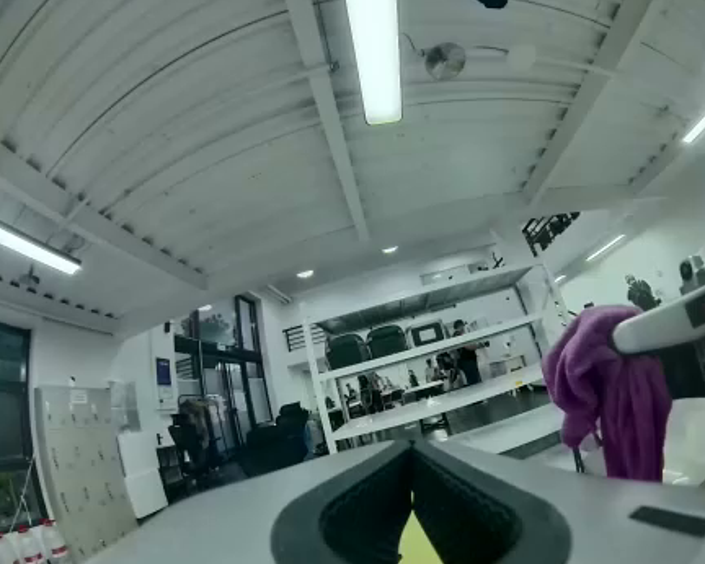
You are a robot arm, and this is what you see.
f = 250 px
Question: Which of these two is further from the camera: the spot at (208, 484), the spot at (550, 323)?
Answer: The spot at (208, 484) lies farther out.

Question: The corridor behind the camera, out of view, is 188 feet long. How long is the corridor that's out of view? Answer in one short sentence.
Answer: The corridor is 188 feet long.

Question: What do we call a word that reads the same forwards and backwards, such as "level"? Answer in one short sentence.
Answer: Such a word is called a palindrome.

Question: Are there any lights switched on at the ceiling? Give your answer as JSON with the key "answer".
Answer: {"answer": "yes"}

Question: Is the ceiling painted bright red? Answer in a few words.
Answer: No, it's whitish.

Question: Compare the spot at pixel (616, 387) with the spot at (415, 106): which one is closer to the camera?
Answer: The closer one is the spot at pixel (616, 387).

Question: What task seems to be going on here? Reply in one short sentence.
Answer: A robot arm seems to be handling a purple cloth.

